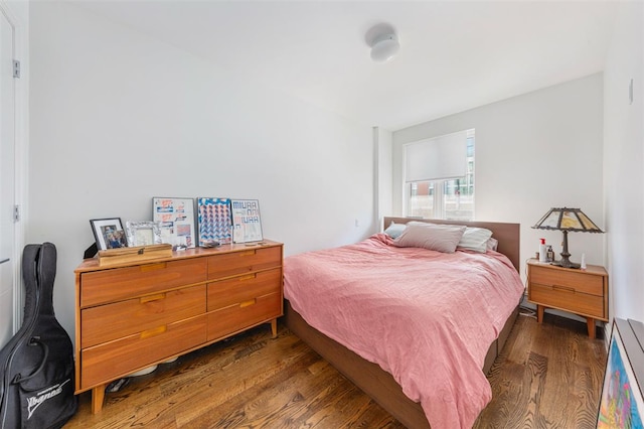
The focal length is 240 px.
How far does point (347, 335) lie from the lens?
1.48m

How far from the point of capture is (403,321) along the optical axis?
1202 mm

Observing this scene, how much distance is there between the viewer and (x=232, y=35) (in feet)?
5.99

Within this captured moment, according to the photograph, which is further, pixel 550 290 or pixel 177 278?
pixel 550 290

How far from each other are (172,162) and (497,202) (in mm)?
3533

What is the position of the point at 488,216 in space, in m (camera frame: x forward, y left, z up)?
(2.99, -2.10, -0.02)

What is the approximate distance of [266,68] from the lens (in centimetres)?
224

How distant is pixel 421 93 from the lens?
2.68m

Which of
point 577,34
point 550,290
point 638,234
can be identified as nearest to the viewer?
point 638,234

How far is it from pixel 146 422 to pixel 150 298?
0.63m

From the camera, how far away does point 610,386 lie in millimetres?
875

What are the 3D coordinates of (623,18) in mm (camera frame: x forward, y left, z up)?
(1434, -1822, 1183)

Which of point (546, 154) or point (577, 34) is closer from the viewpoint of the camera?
point (577, 34)

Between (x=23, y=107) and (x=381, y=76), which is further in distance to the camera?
(x=381, y=76)

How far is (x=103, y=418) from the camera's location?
128 cm

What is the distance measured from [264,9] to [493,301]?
2.51m

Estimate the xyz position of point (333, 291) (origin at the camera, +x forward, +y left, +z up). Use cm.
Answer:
(164, -8, -53)

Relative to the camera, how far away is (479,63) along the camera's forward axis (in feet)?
7.04

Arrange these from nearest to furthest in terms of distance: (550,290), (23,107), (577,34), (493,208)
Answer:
(23,107) → (577,34) → (550,290) → (493,208)

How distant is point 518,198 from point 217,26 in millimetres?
3438

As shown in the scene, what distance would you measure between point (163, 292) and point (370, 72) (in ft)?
8.22

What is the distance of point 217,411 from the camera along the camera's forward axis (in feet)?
4.39

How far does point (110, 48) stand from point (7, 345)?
74.9 inches
